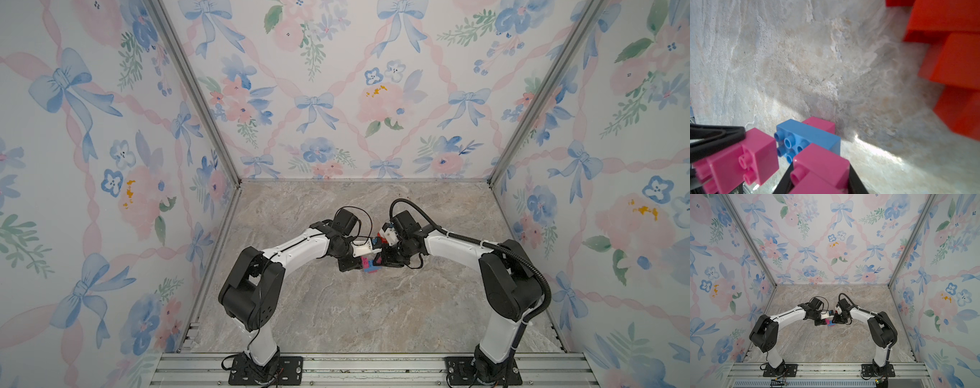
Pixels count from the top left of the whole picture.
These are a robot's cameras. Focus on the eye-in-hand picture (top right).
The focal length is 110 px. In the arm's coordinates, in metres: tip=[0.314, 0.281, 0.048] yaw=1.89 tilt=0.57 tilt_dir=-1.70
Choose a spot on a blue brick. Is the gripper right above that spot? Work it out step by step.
Blue brick: pixel (813, 135)
Where the gripper would land: (840, 143)
Error right in the picture ≈ -0.011 m
Error up in the picture ≈ 0.021 m
Picture right, in the arm's axes = (cos(yaw), sin(yaw)) = (cos(1.89), sin(1.89)) = (-0.314, 0.949)
Picture up, in the arm's axes = (-sin(yaw), cos(yaw)) = (-0.949, -0.314)
Move = error right × picture right + error up × picture up = -0.011 × (-0.314, 0.949) + 0.021 × (-0.949, -0.314) = (-0.016, -0.017) m
New position = tip + move = (0.314, 0.281) + (-0.016, -0.017) = (0.298, 0.264) m
Length of the move = √((-0.016)² + (-0.017)²) = 0.023 m
Lined up (within 0.02 m)? 0.023 ≥ 0.02, so no
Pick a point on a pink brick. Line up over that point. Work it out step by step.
Pink brick: pixel (742, 160)
Where the gripper would land: (840, 143)
Error right in the picture ≈ -0.046 m
Error up in the picture ≈ 0.012 m, ignoring height (the point only appears below the landing spot because of the viewpoint)
Picture right, in the arm's axes = (cos(yaw), sin(yaw)) = (cos(1.89), sin(1.89)) = (-0.314, 0.949)
Picture up, in the arm's axes = (-sin(yaw), cos(yaw)) = (-0.949, -0.314)
Move = error right × picture right + error up × picture up = -0.046 × (-0.314, 0.949) + 0.012 × (-0.949, -0.314) = (0.003, -0.047) m
New position = tip + move = (0.314, 0.281) + (0.003, -0.047) = (0.317, 0.234) m
Length of the move = √(0.003² + (-0.047)²) = 0.047 m
Already lined up (within 0.02 m)? 0.047 ≥ 0.02, so no
